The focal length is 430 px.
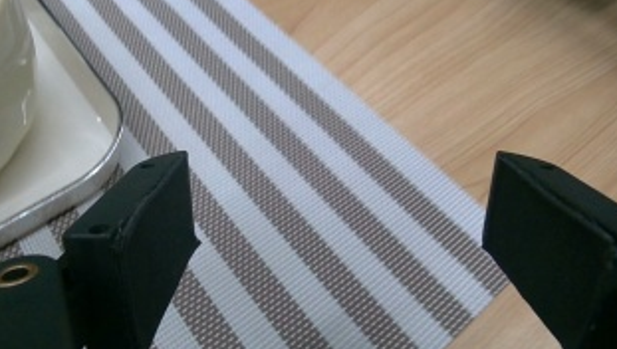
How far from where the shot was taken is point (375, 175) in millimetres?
181

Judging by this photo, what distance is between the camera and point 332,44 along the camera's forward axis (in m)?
0.224

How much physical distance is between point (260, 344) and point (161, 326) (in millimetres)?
34

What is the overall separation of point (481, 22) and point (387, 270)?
6.23 inches

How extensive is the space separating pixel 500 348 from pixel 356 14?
0.584ft

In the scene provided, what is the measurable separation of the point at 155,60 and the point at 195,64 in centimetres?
2.0

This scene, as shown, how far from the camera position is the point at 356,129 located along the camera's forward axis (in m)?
0.194

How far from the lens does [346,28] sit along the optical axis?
0.760 feet

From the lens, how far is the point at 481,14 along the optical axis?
0.794 ft

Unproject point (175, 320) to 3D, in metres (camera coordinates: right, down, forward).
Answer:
(-0.045, 0.050, 0.146)

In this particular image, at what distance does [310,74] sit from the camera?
0.211 meters

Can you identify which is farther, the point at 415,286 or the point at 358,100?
the point at 358,100

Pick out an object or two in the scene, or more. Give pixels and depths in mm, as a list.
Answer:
- mat (302, 213): 170 mm

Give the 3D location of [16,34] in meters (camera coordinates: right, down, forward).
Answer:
(-0.096, -0.046, 0.140)

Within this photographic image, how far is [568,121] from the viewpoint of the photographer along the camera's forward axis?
7.94 inches

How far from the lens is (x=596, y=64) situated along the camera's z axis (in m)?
0.224

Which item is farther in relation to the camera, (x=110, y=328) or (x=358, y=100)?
(x=358, y=100)

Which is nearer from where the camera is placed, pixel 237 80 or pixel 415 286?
pixel 415 286
